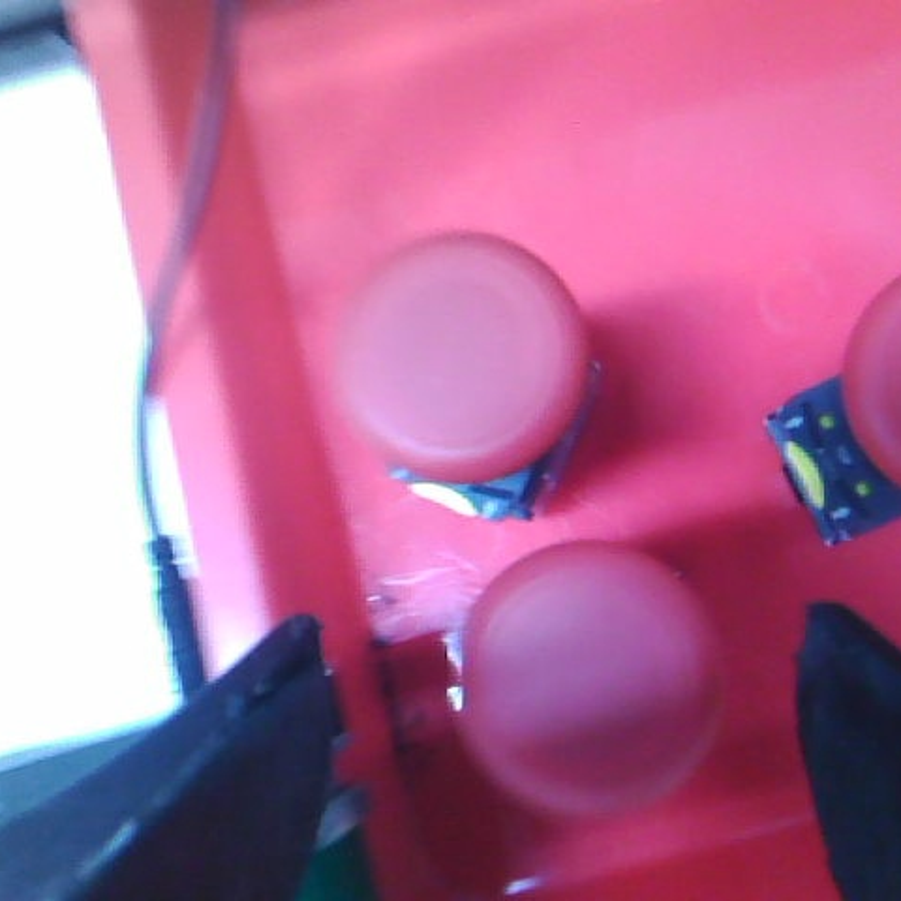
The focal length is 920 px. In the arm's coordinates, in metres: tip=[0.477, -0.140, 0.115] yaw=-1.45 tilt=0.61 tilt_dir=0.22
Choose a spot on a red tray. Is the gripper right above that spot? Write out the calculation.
Red tray: at (717, 151)
Going straight down, the gripper lands at: (587, 680)
Gap right in the image ≈ 0.031 m
Gap up in the image ≈ 0.119 m
Image right, in the arm's axes = (cos(yaw), sin(yaw)) = (cos(-1.45), sin(-1.45)) = (0.121, -0.993)
Image up, in the arm's axes = (-sin(yaw), cos(yaw)) = (0.993, 0.121)
Move = gap right × image right + gap up × image up = 0.031 × (0.121, -0.993) + 0.119 × (0.993, 0.121) = (0.122, -0.016) m
Goal = tip + move = (0.477, -0.140) + (0.122, -0.016) = (0.599, -0.156) m
Distance to move = √(0.122² + (-0.016)²) = 0.123 m
Lined up (within 0.02 m)? 0.123 ≥ 0.02, so no
